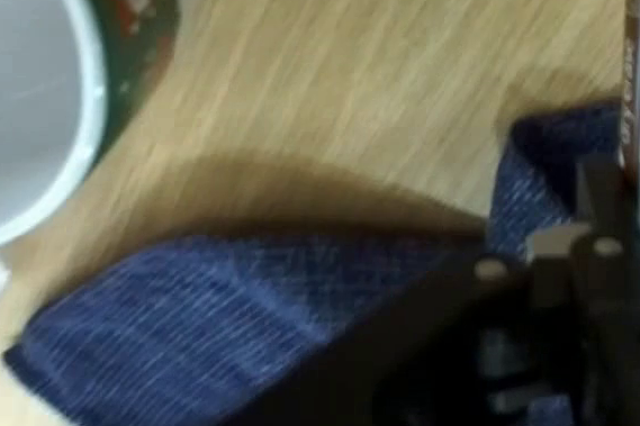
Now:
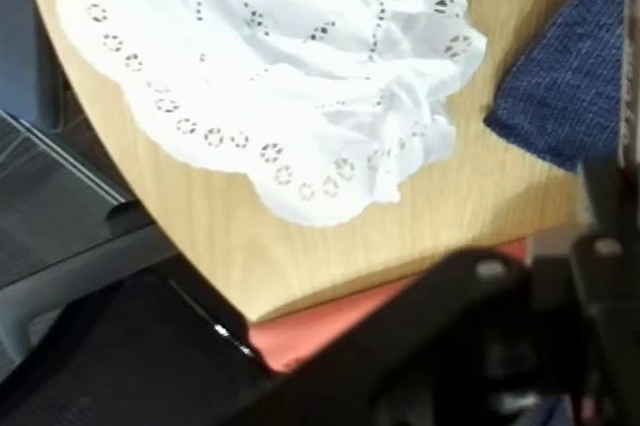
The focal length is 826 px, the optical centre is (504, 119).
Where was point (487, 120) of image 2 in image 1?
[8, 356]
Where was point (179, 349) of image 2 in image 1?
out of view
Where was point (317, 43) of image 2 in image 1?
out of view
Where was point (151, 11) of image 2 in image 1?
out of view
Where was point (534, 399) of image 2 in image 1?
on the gripper
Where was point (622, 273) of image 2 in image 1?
on the gripper
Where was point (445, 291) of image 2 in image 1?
on the gripper
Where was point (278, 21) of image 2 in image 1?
out of view
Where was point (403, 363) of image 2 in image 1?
on the gripper
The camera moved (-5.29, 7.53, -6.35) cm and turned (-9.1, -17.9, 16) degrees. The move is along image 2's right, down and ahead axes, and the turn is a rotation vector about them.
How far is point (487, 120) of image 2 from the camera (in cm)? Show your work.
In image 1: (8, 356)
Lens distortion: small
Corrected for the turn = (8, 356) rotated by (9.1, 17.9, -16) degrees = (374, 277)
Shift in y = 277 − 120 = 157 px
Pixels from centre = 277 − 119 = 158 px
Depth = (focal length × move down − pixels from centre × move ahead) / shift = (826 × 7.53 − 158 × (-6.35)) / 157 = (6219.78 − (-1003.3)) / 157 = 7223.08 / 157 = 46.0 cm
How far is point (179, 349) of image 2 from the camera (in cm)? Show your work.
In image 1: out of view, so can't triangulate
Depth ≈ 113.3 cm
